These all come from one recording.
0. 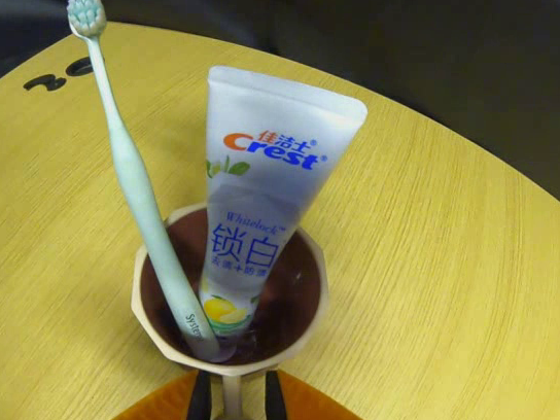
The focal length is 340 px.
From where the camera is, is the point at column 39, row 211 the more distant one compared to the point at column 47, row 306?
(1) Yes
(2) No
(1) Yes
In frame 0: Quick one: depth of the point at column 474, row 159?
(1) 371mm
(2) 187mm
(1) 371mm
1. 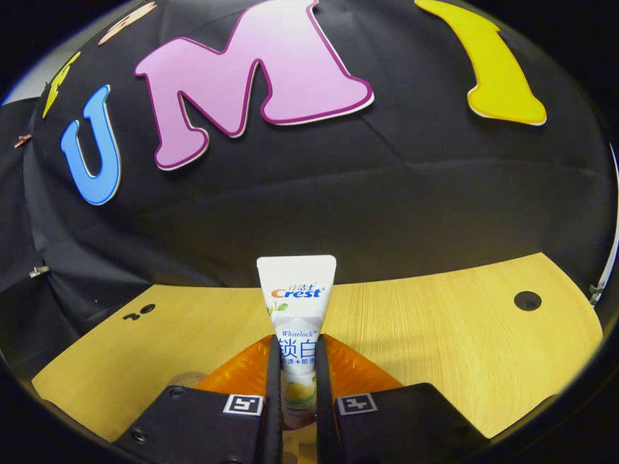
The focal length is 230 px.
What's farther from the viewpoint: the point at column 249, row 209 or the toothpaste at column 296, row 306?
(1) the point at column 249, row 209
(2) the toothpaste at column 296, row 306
(1) the point at column 249, row 209
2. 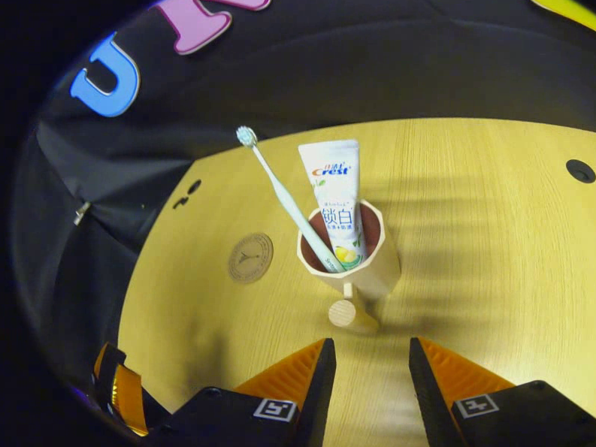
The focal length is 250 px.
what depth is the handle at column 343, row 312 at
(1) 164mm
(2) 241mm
(1) 164mm
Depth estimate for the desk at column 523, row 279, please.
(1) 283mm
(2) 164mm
(2) 164mm
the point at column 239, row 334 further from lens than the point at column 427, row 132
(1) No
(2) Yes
(1) No
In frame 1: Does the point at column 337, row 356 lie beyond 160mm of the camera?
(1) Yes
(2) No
(2) No
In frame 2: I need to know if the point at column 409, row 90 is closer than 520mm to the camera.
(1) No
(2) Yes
(2) Yes
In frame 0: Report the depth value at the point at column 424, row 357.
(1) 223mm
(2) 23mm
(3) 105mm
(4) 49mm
(1) 223mm
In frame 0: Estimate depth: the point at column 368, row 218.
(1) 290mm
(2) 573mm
(1) 290mm
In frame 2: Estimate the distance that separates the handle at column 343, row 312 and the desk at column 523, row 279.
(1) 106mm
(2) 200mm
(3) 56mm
(2) 200mm
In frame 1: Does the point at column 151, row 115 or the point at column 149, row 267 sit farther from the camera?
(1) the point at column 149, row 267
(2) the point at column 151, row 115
(1) the point at column 149, row 267
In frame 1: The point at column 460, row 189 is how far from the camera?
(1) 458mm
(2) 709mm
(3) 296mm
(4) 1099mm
(3) 296mm
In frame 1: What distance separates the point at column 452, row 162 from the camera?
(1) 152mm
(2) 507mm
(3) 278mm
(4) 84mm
(3) 278mm
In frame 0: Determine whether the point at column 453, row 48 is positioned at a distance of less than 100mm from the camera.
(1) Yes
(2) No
(2) No
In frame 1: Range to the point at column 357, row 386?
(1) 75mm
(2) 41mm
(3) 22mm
(1) 75mm
